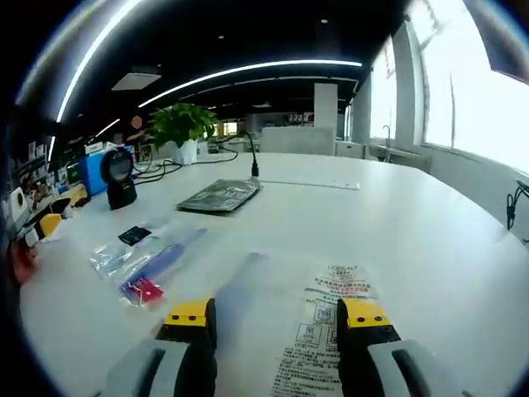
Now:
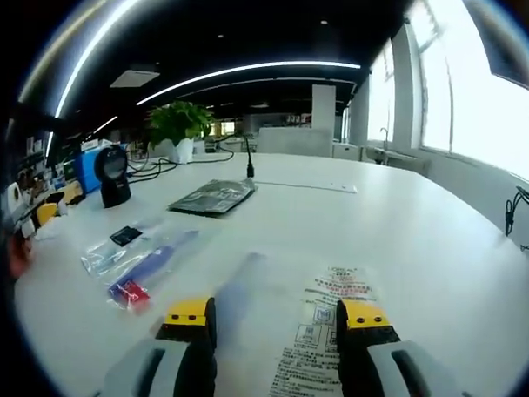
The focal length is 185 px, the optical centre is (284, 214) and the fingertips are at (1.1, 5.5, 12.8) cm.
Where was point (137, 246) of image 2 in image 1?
[145, 246]
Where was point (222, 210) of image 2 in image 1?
[229, 208]
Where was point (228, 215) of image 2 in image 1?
[235, 213]
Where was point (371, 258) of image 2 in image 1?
[371, 255]
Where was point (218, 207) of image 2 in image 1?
[226, 206]
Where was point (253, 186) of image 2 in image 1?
[258, 185]
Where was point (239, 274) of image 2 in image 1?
[240, 274]
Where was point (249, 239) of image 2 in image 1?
[253, 239]
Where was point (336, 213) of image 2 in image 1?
[340, 210]
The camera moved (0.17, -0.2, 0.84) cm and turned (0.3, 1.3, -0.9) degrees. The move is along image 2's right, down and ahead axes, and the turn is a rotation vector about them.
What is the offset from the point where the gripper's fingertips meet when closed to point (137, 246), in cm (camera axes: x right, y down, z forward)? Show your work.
Match in image 1: (145, 246)
Lens distortion: too large to triangulate
Estimated depth: about 16.6 cm
Right of the camera: about -17.5 cm
Down from the camera: about 3.9 cm
From the fingertips = (right, down, depth) - fingertips = (-17.5, 3.9, 16.6) - (1.1, 5.5, 12.8) = (-18.6, -1.6, 3.8) cm
If I closed now, would that point be between the fingertips? no
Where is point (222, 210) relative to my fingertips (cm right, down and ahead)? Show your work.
Match in image 1: (229, 208)
Lens distortion: small
Without the rotation = (229, 208) rotated by (-0.3, -1.3, 0.9) degrees = (225, 208)
Disparity in x = 225 - 222 = 3 px, too small to triangulate
Estimated depth: about 25.6 cm
Right of the camera: about -8.9 cm
Down from the camera: about -0.6 cm
From the fingertips = (right, down, depth) - fingertips = (-8.9, -0.6, 25.6) - (1.1, 5.5, 12.8) = (-10.0, -6.1, 12.8) cm
If I closed now, would that point be between the fingertips? no
